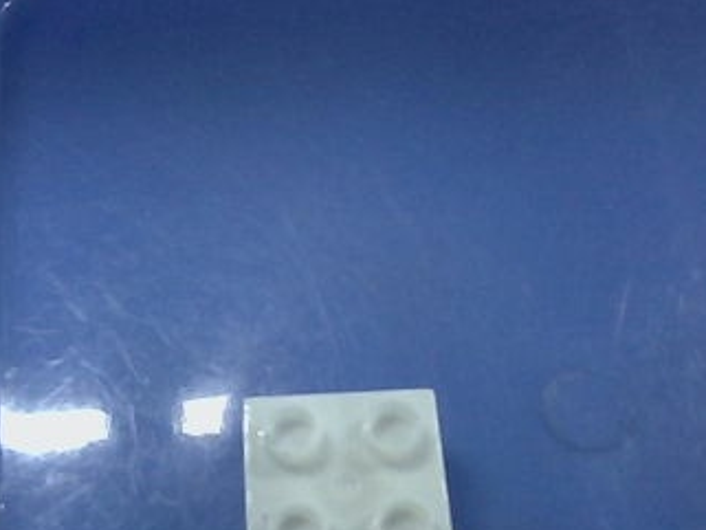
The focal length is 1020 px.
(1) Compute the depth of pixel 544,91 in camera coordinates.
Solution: 0.228 m
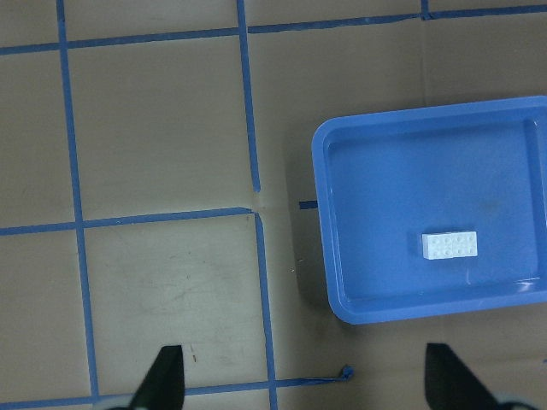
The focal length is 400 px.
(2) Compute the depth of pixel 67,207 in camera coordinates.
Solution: 0.533 m
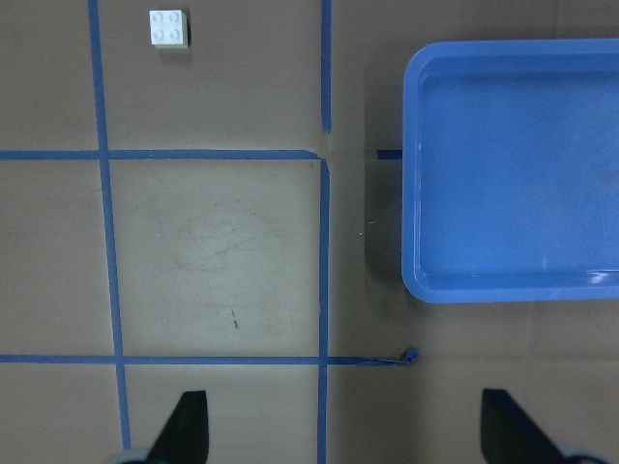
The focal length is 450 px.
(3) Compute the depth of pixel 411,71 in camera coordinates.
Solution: 0.442 m
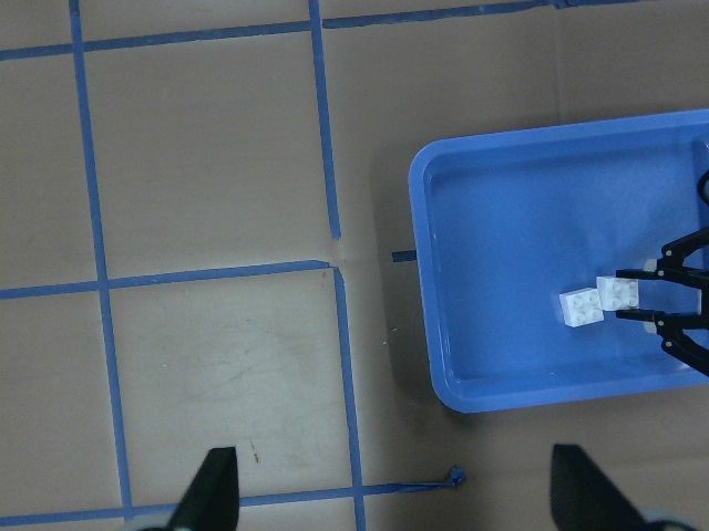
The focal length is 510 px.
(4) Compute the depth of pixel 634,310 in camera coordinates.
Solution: 0.499 m
